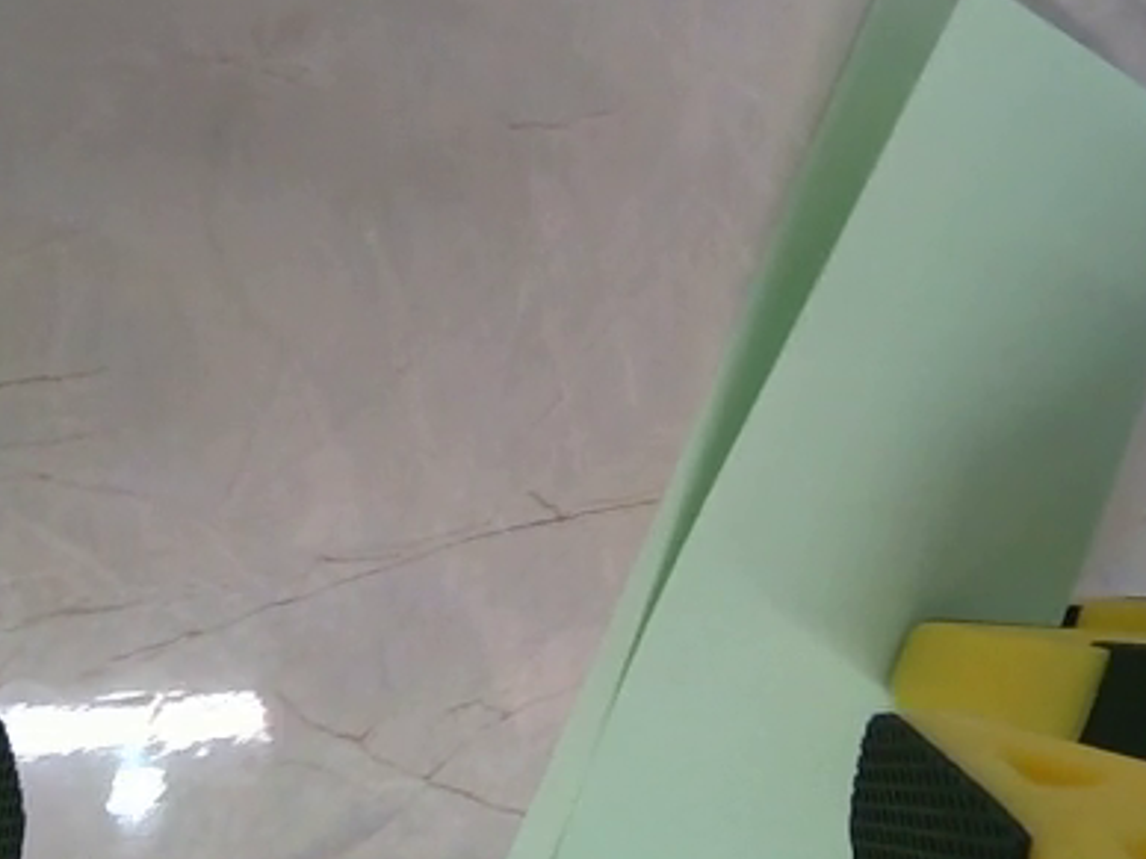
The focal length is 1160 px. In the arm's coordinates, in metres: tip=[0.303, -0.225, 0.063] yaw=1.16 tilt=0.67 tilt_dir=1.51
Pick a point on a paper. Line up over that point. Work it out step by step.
Paper: at (914, 509)
Spot straight below the gripper: (182, 572)
Offset right in the picture ≈ 0.140 m
Offset up in the picture ≈ -0.025 m, ignoring height (the point only appears above the landing spot because of the viewpoint)
Picture right, in the arm's axes = (cos(yaw), sin(yaw)) = (cos(1.16), sin(1.16)) = (0.399, 0.917)
Picture up, in the arm's axes = (-sin(yaw), cos(yaw)) = (-0.917, 0.399)
Move = offset right × picture right + offset up × picture up = 0.140 × (0.399, 0.917) + (-0.025) × (-0.917, 0.399) = (0.079, 0.118) m
New position = tip + move = (0.303, -0.225) + (0.079, 0.118) = (0.382, -0.107) m
Length of the move = √(0.079² + 0.118²) = 0.142 m
Lined up already (within 0.02 m)? 0.142 ≥ 0.02, so no
